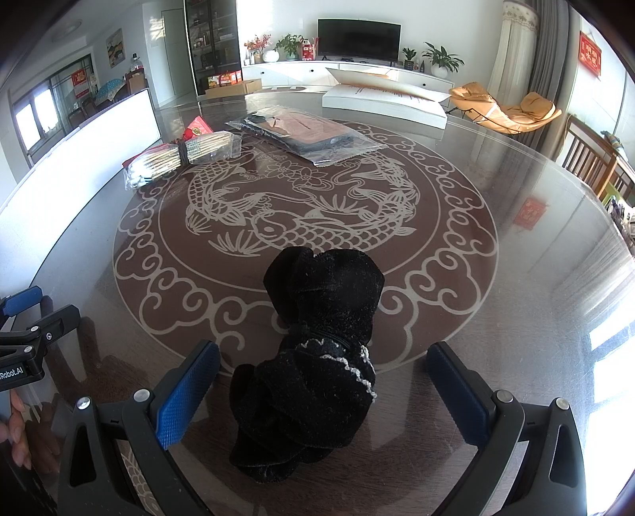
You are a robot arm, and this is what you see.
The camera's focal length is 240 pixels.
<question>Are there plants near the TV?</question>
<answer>Yes, there are potted plants on both sides of the TV.</answer>
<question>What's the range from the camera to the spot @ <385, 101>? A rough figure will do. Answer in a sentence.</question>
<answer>The depth at the spot @ <385, 101> is 31 centimeters.</answer>
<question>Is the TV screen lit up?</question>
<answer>No, it's dark.</answer>
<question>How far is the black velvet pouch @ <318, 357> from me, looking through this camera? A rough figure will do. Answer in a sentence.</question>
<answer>The black velvet pouch @ <318, 357> sits 8 centimeters from the camera.</answer>
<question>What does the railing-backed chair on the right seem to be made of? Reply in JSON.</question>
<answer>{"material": "wood"}</answer>
